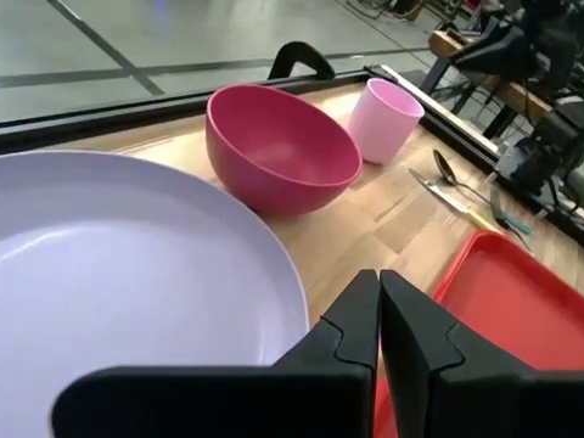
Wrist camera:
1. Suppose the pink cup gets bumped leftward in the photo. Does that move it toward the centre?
Yes.
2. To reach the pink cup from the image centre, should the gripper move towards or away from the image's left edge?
Away from.
